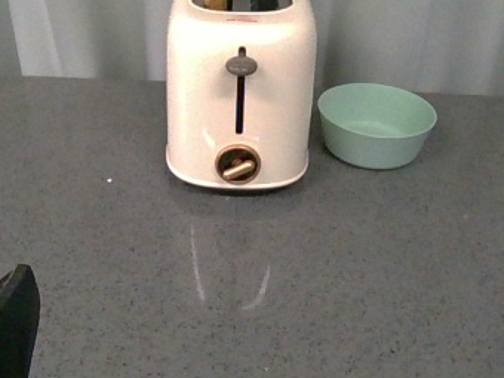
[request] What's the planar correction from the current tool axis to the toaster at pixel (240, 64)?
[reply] 11 millimeters to the right / 91 millimeters down.
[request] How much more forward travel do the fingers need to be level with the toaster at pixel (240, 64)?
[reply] 356 millimeters.
